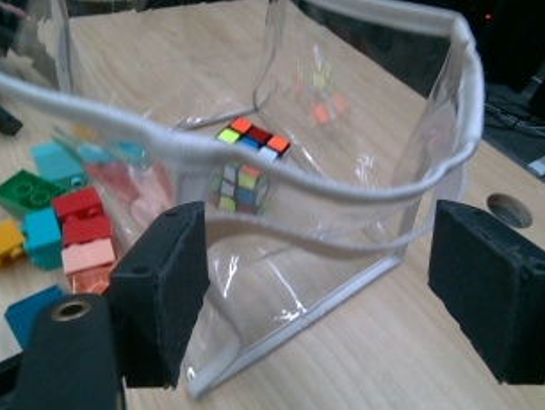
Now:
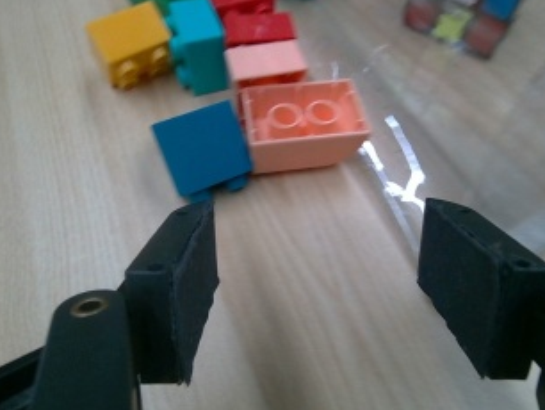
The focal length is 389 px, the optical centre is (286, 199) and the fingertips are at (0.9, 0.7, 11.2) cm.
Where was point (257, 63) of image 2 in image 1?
[82, 259]
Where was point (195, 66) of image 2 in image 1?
[42, 257]
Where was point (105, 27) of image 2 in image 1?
out of view
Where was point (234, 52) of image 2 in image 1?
[67, 251]
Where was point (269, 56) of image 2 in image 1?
[91, 252]
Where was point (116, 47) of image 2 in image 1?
out of view
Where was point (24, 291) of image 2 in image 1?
out of view
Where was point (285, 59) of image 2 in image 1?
[102, 254]
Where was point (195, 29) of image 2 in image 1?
[41, 235]
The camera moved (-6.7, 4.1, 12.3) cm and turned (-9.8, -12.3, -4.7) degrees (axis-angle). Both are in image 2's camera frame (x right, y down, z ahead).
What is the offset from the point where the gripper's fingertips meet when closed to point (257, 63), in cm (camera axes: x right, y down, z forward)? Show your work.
In image 1: (82, 259)
Lens distortion: small
Without the rotation = (82, 259) rotated by (9.8, 12.3, 4.7) degrees = (179, 178)
Parallax in y = 178 - 63 = 115 px
Pixels from centre = 178 - 199 = -21 px
Depth = (focal length * move down - pixels from centre * move ahead) / parallax = (389 * 4.1 - (-21) * 12.3) / 115 = (1594.9 - (-258.3)) / 115 = 1853.2 / 115 = 16.1 cm
Right of the camera = (x - centre x) * depth / focal length = (257 - 286) * 16.1 / 389 = -1.2 cm
Down from the camera = (y - centre y) * depth / focal length = (63 - 199) * 16.1 / 389 = -5.6 cm
Offset = (right, down, depth) - fingertips = (-1.2, -5.6, 16.1) - (0.9, 0.7, 11.2) = (-2.1, -6.3, 4.9) cm
Between the fingers? no
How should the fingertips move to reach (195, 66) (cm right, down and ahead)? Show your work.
In image 1: (42, 257)
Lens distortion: small
Without the rotation = (42, 257) rotated by (9.8, 12.3, 4.7) degrees = (146, 173)
Parallax in y = 173 - 66 = 107 px
Pixels from centre = 173 - 199 = -26 px
Depth = (focal length * move down - pixels from centre * move ahead) / parallax = (389 * 4.1 - (-26) * 12.3) / 107 = (1594.9 - (-319.8)) / 107 = 1914.7 / 107 = 17.9 cm
Right of the camera = (x - centre x) * depth / focal length = (195 - 286) * 17.9 / 389 = -4.2 cm
Down from the camera = (y - centre y) * depth / focal length = (66 - 199) * 17.9 / 389 = -6.1 cm
Offset = (right, down, depth) - fingertips = (-4.2, -6.1, 17.9) - (0.9, 0.7, 11.2) = (-5.1, -6.8, 6.7) cm
Between the fingers? no
